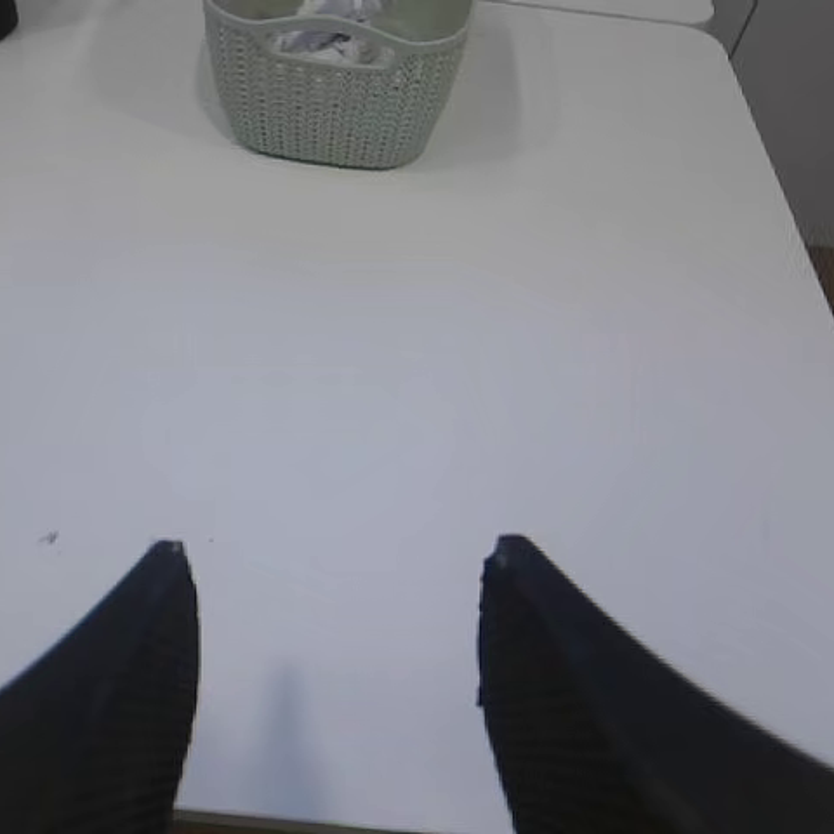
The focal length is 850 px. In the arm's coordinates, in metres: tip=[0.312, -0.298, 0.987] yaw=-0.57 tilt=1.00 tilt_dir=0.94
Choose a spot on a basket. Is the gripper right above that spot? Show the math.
Basket: at (301, 108)
Spot straight below the gripper: (271, 789)
Offset right in the picture: about 0.007 m
Offset up in the picture: about 0.351 m
Picture right, in the arm's axes = (cos(yaw), sin(yaw)) = (cos(-0.57), sin(-0.57)) = (0.842, -0.540)
Picture up, in the arm's axes = (-sin(yaw), cos(yaw)) = (0.540, 0.842)
Move = offset right * picture right + offset up * picture up = 0.007 * (0.842, -0.540) + 0.351 * (0.540, 0.842) = (0.195, 0.292) m
Goal = tip + move = (0.312, -0.298) + (0.195, 0.292) = (0.507, -0.006) m
Distance to move = sqrt(0.195^2 + 0.292^2) = 0.351 m
Lined up (within 0.02 m)? 0.351 >= 0.02, so no
